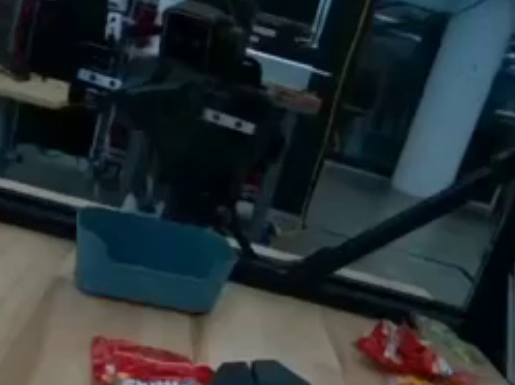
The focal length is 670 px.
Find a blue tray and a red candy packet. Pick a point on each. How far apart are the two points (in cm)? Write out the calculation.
Blue tray: at (168, 253), depth ≈ 68.1 cm
Red candy packet: at (394, 346), depth ≈ 64.0 cm
Gap in the image plane ≈ 23.4 cm
Depth gap = 68.1 − 64.0 = 4.1 cm
Total distance = √(gap in the image plane² + depth gap²) = √(23.4² + 4.1²) = 23.8 cm
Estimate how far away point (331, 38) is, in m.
4.160
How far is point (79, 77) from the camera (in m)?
0.612
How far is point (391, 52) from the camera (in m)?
4.297
